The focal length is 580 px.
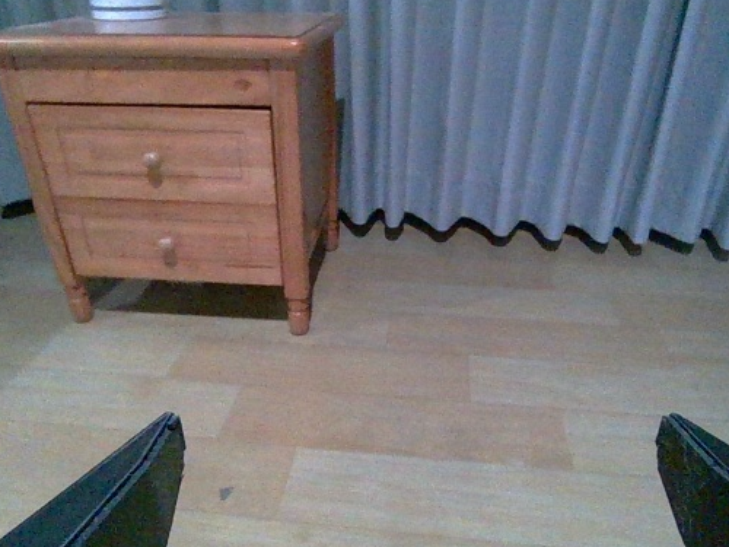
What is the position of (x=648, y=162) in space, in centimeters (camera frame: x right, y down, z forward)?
(50.0, -19.5, 102.6)

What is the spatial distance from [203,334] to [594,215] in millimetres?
747

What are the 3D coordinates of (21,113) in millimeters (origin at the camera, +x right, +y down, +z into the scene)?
(-506, -236, 866)

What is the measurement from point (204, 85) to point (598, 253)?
0.922 metres

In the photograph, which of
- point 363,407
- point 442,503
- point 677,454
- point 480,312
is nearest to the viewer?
point 677,454

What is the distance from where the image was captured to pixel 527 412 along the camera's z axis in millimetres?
891

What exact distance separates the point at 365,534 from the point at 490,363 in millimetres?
415

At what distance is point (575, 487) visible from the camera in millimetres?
754

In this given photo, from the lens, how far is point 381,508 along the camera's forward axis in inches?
28.60

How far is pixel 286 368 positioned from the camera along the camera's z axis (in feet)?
3.255

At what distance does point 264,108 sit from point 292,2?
0.252 metres

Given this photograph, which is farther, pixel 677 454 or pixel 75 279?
pixel 75 279

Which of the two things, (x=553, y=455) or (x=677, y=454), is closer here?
(x=677, y=454)

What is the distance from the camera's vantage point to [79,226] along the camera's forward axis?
0.930 meters

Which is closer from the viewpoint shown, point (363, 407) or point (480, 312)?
point (363, 407)

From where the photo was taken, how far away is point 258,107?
0.841 m

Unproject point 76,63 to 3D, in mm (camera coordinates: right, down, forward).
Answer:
(-406, -296, 834)

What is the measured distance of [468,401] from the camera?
91.7 cm

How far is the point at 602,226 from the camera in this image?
104.5 centimetres

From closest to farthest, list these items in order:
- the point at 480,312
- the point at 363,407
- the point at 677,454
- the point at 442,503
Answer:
the point at 677,454, the point at 442,503, the point at 363,407, the point at 480,312

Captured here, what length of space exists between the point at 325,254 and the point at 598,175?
59.7 centimetres

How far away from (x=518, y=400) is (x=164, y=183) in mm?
647

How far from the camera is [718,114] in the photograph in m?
0.980
